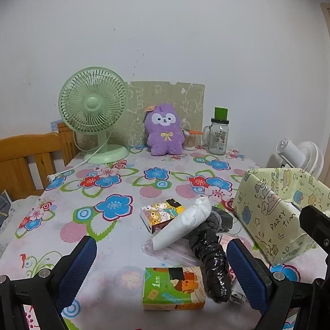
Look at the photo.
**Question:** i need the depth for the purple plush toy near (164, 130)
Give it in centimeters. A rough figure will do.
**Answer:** approx. 60 cm

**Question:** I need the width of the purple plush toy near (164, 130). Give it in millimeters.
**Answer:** approx. 129 mm

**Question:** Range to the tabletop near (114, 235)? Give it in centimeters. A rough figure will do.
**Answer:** approx. 28 cm

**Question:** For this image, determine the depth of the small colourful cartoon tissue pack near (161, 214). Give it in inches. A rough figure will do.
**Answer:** approx. 12 in

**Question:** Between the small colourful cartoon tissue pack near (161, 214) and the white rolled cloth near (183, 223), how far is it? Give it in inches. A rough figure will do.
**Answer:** approx. 4 in

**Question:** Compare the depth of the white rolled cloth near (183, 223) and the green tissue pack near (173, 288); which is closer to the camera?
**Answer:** the green tissue pack

